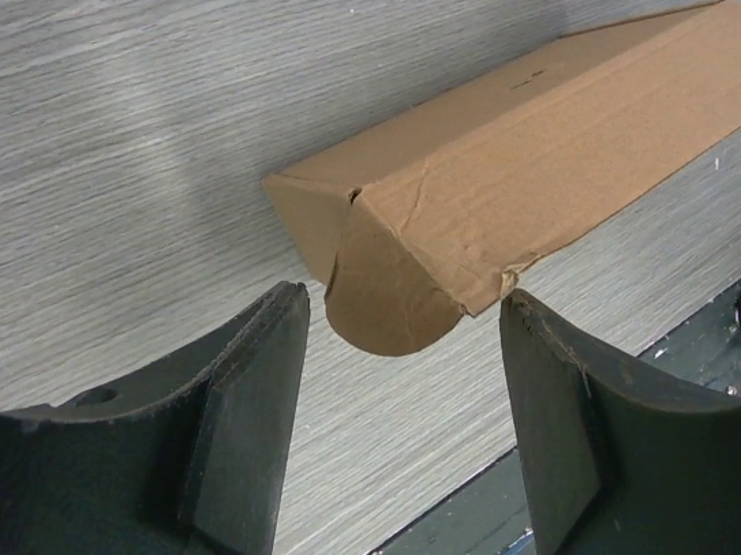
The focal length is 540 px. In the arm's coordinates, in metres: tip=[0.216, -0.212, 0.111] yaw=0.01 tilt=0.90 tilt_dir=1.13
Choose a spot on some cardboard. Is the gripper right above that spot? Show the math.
Cardboard: pixel (420, 217)
Where the gripper would land: (402, 296)
Gap right in the picture ≈ -0.001 m
Gap up in the picture ≈ 0.022 m
Picture right, in the arm's axes = (cos(yaw), sin(yaw)) = (cos(0.01), sin(0.01)) = (1.000, 0.010)
Picture up, in the arm's axes = (-sin(yaw), cos(yaw)) = (-0.010, 1.000)
Move = gap right * picture right + gap up * picture up = -0.001 * (1.000, 0.010) + 0.022 * (-0.010, 1.000) = (-0.001, 0.022) m
Target = tip + move = (0.216, -0.212) + (-0.001, 0.022) = (0.215, -0.190) m
Distance to move = sqrt((-0.001)^2 + 0.022^2) = 0.022 m
Lined up (within 0.02 m)? 0.022 >= 0.02, so no
